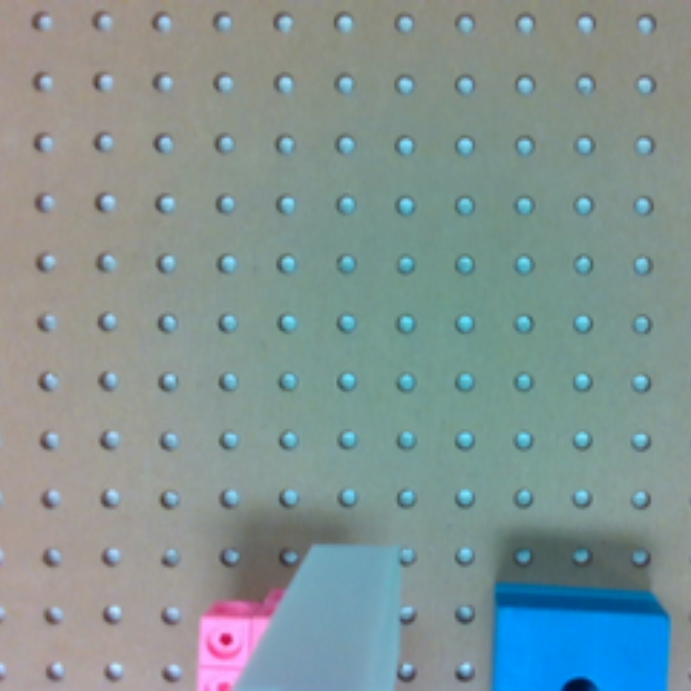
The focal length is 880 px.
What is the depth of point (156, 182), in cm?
36.9
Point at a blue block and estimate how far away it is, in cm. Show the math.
Position in the image: (562, 640)
Edge pixels: (496, 637), (669, 637)
Span in the image = 669 - 496 = 173 px
Actual span: about 6.7 cm
Distance = focal length * actual span / span in the image = 880 * 6.7 / 173 = 34.1 cm
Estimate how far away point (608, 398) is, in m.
0.372
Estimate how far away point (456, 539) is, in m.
0.373
